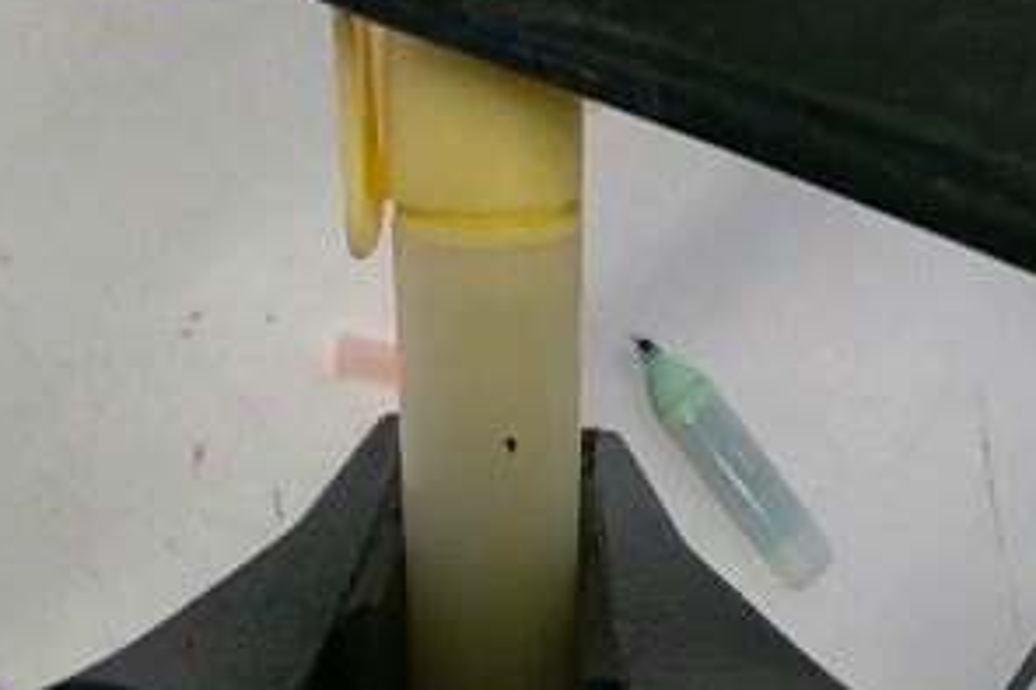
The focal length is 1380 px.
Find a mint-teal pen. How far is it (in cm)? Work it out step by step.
Pixel: (694, 415)
Opposite edges: (638, 338), (815, 577)
Apparent size = sqrt((815 - 638)^2 + (577 - 338)^2) = 297 px
True size: about 10.5 cm
Distance = focal length * true size / apparent size = 1380 * 10.5 / 297 = 48.8 cm
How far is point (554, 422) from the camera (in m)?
0.104
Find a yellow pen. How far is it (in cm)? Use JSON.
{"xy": [453, 141], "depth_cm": 9.6}
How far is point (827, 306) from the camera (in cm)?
54.3
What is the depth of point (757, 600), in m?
0.476
